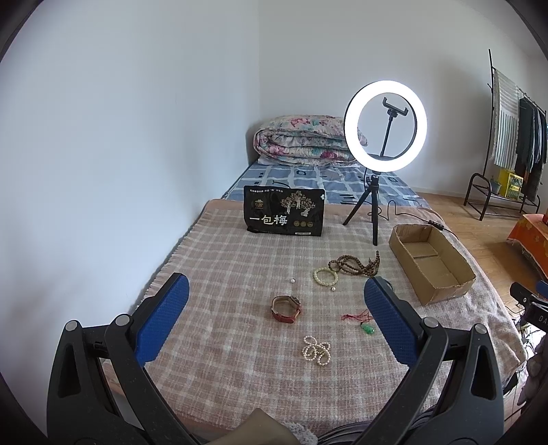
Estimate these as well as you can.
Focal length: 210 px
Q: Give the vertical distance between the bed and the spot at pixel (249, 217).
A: 48 mm
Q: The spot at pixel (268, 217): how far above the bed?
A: 51 mm
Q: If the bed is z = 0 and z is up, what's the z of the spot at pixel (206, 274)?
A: 0 mm
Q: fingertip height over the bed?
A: 270 mm
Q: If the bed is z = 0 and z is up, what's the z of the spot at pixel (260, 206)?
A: 82 mm
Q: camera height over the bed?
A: 365 mm
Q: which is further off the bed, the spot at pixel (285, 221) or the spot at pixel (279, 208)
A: The spot at pixel (279, 208)
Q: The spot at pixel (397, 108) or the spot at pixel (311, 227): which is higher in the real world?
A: The spot at pixel (397, 108)
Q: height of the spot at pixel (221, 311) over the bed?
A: 0 mm
